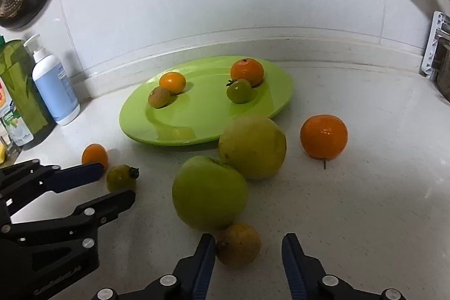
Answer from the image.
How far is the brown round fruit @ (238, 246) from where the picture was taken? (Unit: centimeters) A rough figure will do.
12 cm
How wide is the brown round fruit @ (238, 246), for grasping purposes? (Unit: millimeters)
24 mm
